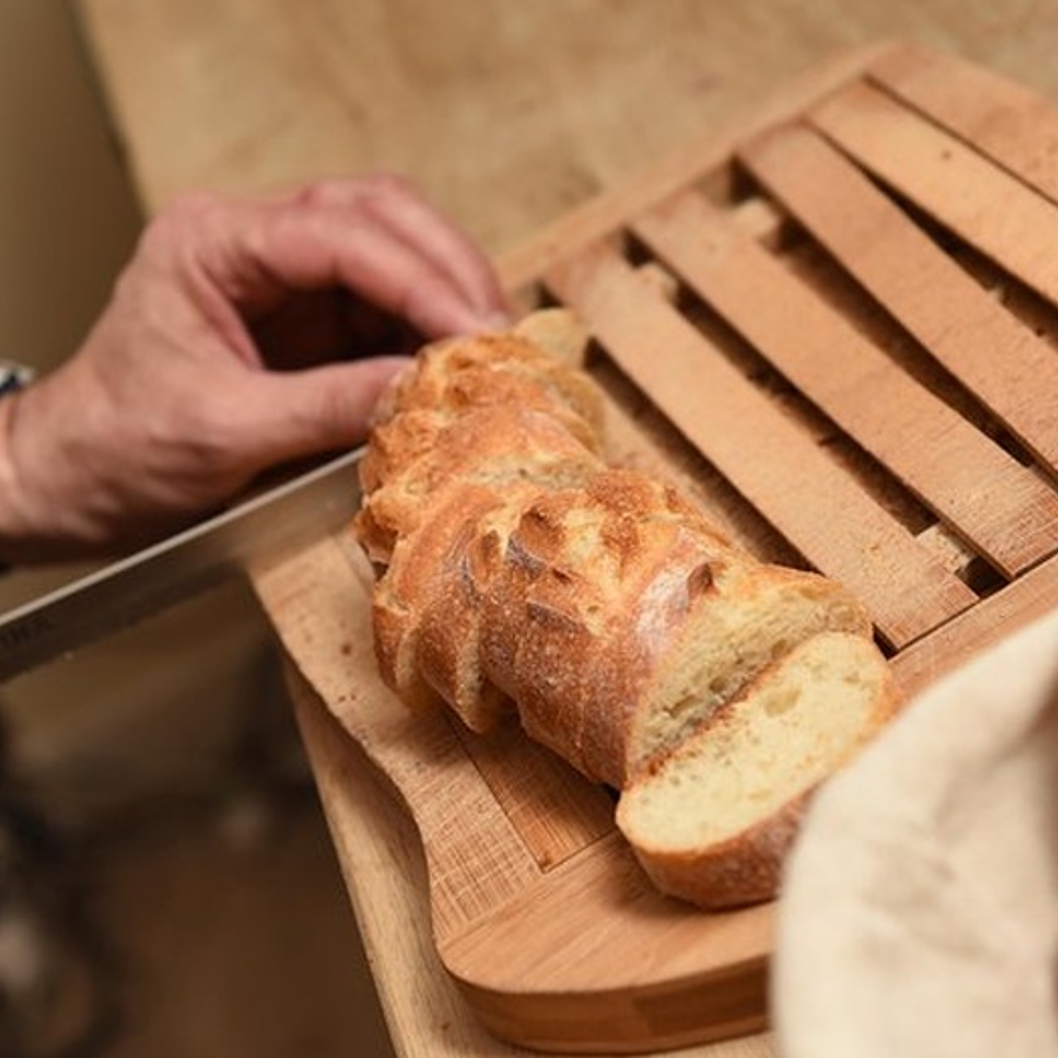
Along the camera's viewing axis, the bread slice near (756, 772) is 74.6 cm out.
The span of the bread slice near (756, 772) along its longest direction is 9.1 cm.
